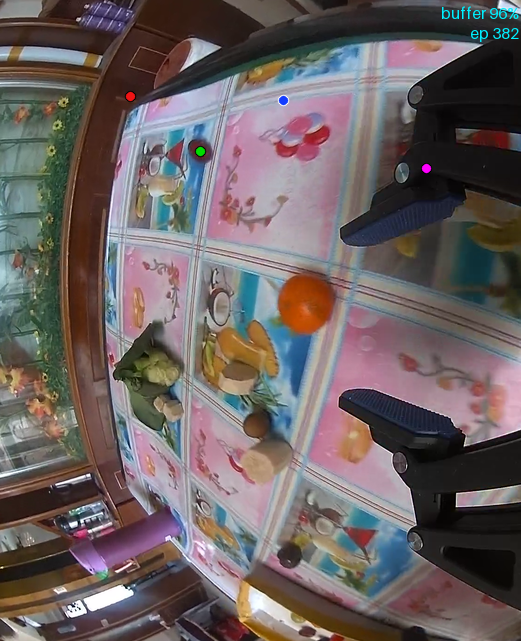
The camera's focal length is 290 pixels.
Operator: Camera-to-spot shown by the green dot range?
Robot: 228 millimetres
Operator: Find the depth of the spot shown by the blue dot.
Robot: 175 millimetres
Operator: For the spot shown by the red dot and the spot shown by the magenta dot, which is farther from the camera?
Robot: The spot shown by the red dot
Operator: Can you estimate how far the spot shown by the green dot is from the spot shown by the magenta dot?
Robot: 227 millimetres
